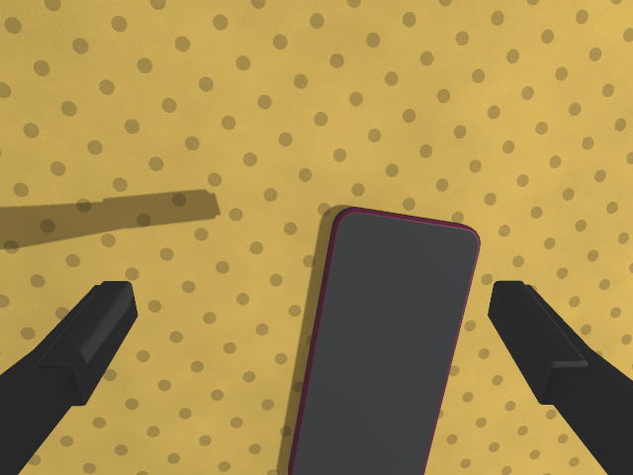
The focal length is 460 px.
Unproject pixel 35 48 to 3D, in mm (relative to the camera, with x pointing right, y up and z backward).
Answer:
(-118, 79, -192)

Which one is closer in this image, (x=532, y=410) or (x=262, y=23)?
(x=262, y=23)

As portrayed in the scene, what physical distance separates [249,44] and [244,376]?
0.526ft

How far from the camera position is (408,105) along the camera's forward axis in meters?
0.22

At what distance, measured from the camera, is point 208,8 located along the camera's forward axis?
19.7cm

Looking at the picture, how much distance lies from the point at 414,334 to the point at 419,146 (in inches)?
3.70

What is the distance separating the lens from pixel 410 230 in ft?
0.72

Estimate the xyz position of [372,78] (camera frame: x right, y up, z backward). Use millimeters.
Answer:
(26, 73, -211)

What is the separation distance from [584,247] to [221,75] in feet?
0.67

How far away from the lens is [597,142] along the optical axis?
0.23 metres

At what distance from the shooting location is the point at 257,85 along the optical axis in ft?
0.68

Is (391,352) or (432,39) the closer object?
(432,39)

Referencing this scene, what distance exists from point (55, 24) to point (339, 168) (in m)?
0.14

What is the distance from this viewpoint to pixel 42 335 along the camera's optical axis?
21.8cm

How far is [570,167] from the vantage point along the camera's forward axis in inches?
9.15

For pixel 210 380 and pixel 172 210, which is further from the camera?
pixel 210 380

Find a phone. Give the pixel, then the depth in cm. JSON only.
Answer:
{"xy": [382, 342], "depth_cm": 23.1}

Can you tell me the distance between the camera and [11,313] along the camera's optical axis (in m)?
0.21
